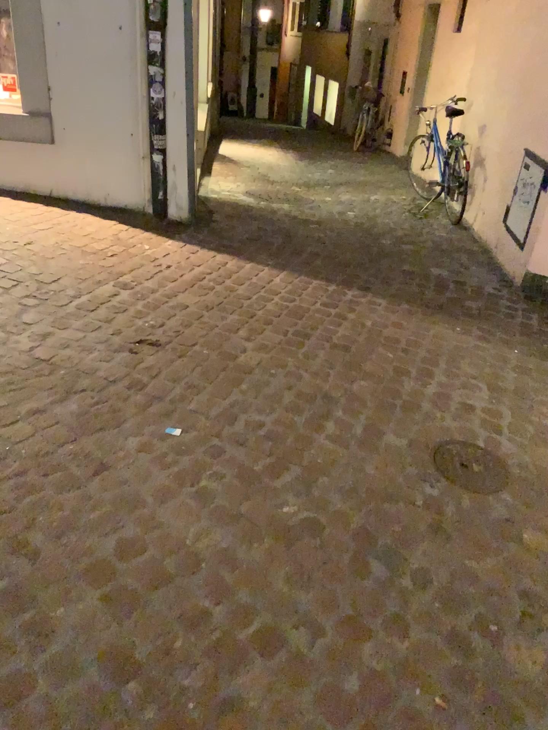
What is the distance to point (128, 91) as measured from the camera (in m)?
4.00

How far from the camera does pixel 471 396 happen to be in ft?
8.88

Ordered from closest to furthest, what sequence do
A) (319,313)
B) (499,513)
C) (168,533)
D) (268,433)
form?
(168,533) < (499,513) < (268,433) < (319,313)

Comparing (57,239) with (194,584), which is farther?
(57,239)

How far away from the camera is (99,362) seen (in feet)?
8.38

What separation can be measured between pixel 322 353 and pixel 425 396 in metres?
0.52

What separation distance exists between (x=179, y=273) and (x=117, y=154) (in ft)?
4.19

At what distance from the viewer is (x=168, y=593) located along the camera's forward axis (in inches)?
61.5

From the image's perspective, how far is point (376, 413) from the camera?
2.50 meters

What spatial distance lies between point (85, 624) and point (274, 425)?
42.2 inches

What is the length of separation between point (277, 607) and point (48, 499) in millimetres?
749

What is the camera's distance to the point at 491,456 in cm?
235

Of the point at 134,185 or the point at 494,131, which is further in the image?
the point at 494,131

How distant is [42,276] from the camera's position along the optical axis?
3211 millimetres

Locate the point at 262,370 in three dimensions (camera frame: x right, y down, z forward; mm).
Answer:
(-46, 60, 2674)

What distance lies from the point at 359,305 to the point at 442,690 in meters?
2.27

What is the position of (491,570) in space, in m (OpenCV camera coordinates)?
(0.66, 0.65, 1.83)

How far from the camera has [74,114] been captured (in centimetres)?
407

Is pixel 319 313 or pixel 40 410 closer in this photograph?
pixel 40 410

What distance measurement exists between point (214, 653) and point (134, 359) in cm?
144

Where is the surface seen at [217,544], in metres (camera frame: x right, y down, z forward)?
(-0.16, 0.54, 1.75)

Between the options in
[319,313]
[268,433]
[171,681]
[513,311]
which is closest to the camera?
[171,681]

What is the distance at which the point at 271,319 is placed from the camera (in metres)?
3.13
